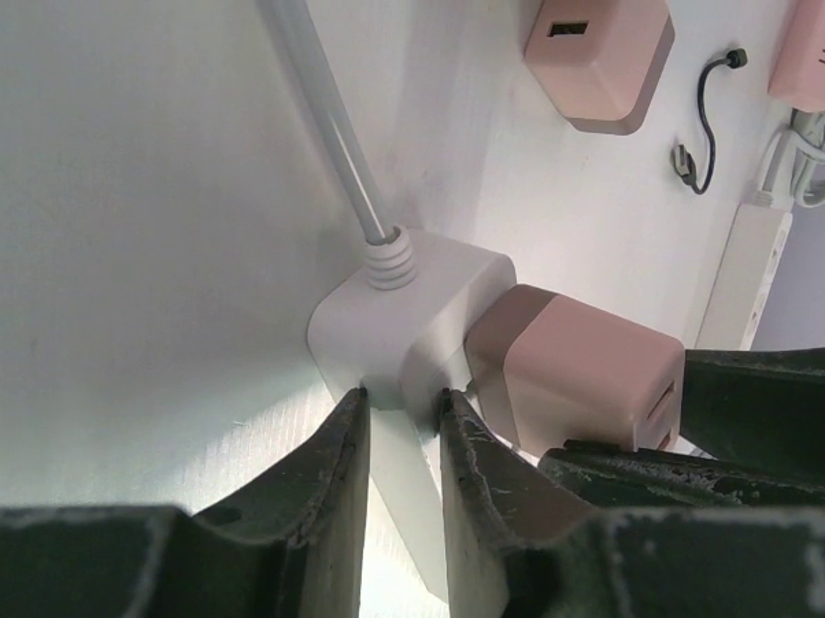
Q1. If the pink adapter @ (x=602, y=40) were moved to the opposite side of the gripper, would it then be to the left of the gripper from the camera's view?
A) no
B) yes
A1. B

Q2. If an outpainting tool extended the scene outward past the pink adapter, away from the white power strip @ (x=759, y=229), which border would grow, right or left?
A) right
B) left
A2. B

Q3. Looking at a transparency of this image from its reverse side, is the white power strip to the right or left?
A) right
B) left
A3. B

